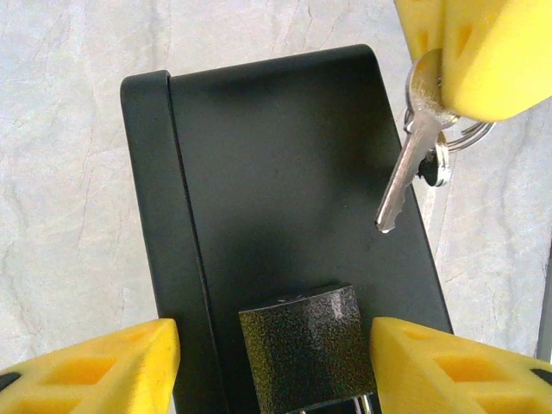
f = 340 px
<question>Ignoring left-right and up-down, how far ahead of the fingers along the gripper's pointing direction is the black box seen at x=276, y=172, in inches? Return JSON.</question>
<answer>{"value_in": 1.2}</answer>
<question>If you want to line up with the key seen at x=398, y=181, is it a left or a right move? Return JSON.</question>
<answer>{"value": "right"}</answer>
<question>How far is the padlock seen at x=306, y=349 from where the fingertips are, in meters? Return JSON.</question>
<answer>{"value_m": 0.011}</answer>
